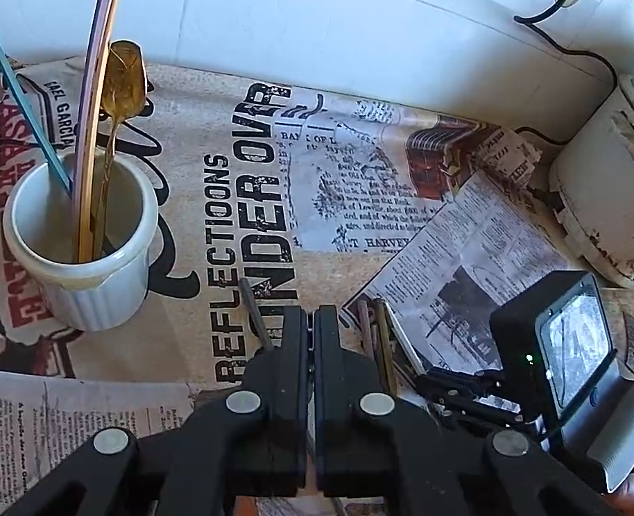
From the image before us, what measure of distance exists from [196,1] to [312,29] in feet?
0.371

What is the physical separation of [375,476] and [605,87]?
2.151 feet

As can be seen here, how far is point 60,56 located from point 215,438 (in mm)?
391

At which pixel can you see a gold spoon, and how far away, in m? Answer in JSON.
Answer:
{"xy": [122, 91], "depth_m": 0.217}

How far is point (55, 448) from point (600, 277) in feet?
2.064

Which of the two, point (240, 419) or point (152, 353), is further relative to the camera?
point (152, 353)

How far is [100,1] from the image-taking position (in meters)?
0.188

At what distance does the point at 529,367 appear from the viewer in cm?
19.9

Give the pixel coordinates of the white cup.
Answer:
(100,293)

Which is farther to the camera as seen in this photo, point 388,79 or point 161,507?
point 388,79

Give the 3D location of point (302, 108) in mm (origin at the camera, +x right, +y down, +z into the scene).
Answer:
(-14, -146, 400)

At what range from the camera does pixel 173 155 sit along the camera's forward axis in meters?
0.369

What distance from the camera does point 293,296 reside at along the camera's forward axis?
339mm

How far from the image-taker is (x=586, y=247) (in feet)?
1.580

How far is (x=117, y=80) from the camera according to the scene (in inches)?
8.41

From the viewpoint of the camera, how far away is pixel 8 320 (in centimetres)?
24.2

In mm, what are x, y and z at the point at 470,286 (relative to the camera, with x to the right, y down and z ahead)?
(154, 31, 409)

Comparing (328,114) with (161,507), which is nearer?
(161,507)

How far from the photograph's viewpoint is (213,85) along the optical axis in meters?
0.352
